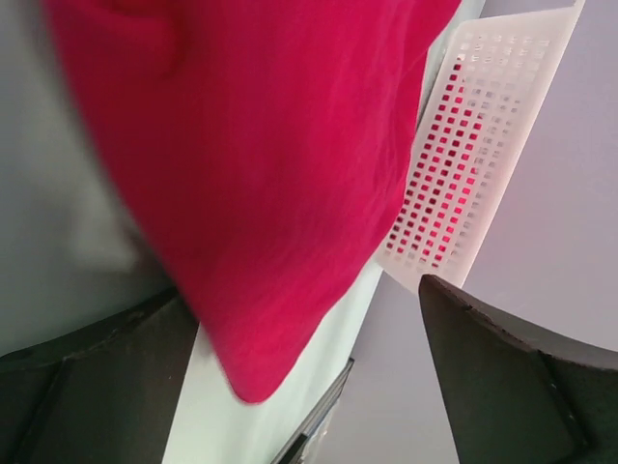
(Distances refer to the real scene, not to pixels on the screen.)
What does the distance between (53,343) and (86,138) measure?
4.7cm

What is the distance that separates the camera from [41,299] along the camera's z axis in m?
0.094

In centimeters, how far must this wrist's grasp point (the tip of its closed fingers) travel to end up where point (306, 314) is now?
3.7

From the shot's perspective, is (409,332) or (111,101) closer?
(111,101)

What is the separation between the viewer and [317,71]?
115mm

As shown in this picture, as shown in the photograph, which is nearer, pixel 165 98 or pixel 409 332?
pixel 165 98

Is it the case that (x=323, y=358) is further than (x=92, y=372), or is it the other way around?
(x=323, y=358)

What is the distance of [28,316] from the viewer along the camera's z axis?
0.093m

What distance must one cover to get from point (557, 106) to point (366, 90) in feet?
1.742

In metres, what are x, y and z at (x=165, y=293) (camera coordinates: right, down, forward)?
(-0.047, 0.019, 0.120)

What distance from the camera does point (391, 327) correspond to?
2.197ft

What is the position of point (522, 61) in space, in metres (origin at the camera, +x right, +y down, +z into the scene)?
(0.195, -0.160, 0.345)

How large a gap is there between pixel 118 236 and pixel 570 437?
0.378ft

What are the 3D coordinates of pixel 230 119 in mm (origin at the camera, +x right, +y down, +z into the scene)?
(-21, -29, 95)

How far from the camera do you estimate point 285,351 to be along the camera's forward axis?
0.601ft

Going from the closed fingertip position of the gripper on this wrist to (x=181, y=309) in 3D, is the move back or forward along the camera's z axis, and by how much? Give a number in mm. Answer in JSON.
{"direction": "back", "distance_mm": 23}

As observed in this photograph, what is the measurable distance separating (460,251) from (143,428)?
0.340 metres

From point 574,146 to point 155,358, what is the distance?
2.053 feet

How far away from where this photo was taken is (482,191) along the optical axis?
365 mm

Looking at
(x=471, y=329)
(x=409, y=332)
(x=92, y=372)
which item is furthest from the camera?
(x=409, y=332)

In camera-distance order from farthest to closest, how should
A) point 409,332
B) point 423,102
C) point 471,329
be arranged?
point 409,332, point 423,102, point 471,329

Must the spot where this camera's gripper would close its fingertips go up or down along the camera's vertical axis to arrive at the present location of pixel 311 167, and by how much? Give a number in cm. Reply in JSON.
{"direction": "up", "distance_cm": 4.1}

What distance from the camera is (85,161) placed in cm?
9.0

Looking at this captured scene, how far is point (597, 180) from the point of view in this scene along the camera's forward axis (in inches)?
20.96

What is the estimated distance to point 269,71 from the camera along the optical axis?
99 mm

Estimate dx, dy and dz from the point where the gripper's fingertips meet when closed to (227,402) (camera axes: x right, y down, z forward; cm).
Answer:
(-5.1, 8.6, 8.4)

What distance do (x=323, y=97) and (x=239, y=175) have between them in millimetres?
41
